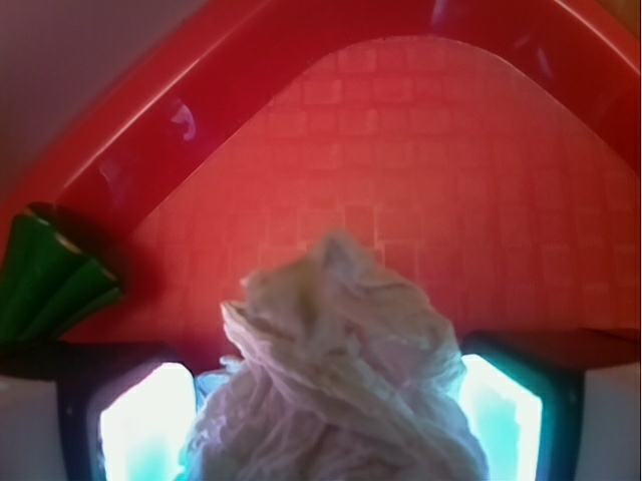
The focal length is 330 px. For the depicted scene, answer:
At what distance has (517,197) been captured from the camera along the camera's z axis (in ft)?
0.246

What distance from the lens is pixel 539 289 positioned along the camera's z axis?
71 millimetres

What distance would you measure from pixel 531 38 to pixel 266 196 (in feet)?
0.246

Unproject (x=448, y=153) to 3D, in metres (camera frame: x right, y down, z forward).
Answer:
(0.034, -0.022, 0.078)

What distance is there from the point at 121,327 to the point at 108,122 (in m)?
0.046

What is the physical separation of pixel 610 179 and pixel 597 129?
0.042 ft

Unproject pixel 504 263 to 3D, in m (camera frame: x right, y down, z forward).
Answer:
(0.045, 0.004, 0.073)

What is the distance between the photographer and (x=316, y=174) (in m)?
0.080

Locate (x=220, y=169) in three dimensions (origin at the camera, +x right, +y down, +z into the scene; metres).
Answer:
(-0.021, -0.019, 0.082)

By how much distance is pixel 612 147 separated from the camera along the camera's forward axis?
0.074m

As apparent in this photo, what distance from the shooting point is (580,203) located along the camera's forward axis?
2.89 inches

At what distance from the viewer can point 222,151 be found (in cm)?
8.2

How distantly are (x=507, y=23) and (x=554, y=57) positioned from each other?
1.4 cm

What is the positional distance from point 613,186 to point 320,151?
72 millimetres

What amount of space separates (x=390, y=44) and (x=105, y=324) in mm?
100

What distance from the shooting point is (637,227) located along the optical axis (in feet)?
0.233

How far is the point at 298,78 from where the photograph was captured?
8.4cm

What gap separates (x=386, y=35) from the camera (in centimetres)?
8.4
